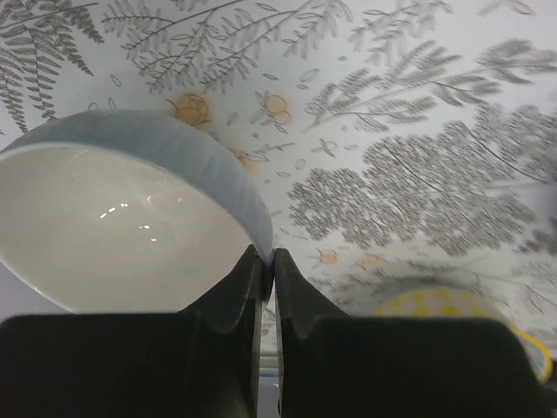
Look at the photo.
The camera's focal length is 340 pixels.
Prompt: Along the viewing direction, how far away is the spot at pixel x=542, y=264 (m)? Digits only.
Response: 0.223

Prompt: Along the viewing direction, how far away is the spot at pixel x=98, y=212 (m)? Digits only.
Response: 0.162

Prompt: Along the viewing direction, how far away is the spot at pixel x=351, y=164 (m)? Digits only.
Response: 0.188

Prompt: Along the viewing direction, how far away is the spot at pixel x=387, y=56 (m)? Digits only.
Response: 0.148

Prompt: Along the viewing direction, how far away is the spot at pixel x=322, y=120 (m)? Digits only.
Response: 0.172

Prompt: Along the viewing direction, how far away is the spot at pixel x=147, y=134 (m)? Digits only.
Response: 0.105

